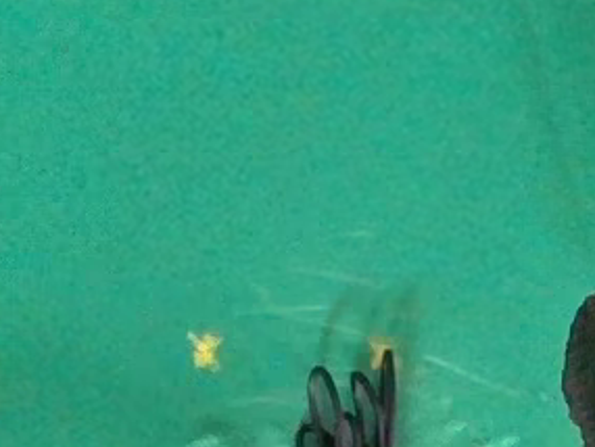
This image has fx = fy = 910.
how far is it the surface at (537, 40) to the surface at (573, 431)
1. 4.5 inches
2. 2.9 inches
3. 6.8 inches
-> 3. 6.8 inches
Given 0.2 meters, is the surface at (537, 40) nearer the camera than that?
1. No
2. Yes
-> 1. No
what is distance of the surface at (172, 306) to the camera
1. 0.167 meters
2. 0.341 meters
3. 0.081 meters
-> 2. 0.341 meters
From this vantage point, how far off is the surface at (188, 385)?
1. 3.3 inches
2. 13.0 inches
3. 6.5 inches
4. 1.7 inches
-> 2. 13.0 inches
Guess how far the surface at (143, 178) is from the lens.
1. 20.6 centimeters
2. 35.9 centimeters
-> 2. 35.9 centimeters
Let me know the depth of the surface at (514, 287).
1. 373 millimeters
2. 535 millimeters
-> 1. 373 millimeters
